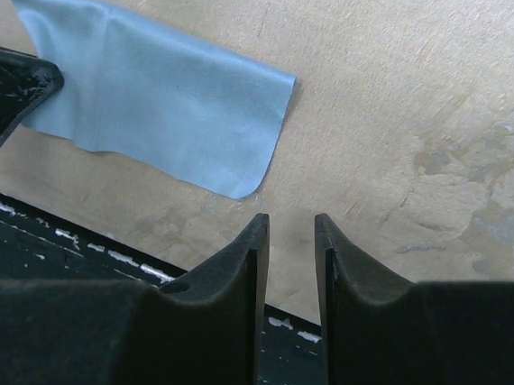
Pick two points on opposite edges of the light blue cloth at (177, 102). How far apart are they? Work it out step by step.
Physical span ≈ 12.4 cm
Edge pixels: (42, 58), (278, 136)
Span in pixels = √((278 − 42)² + (136 − 58)²) = 249 px
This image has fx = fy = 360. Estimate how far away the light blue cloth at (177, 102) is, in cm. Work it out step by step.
Distance from the camera = focal length × physical span ÷ span in pixels = 360 × 12.4 ÷ 249 = 17.9 cm
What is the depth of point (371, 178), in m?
0.17
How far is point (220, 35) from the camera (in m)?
0.16
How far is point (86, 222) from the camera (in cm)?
19.4
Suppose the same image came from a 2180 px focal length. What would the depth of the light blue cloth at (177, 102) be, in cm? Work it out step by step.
Distance from the camera = focal length × physical span ÷ span in pixels = 2180 × 12.4 ÷ 249 = 108.6 cm
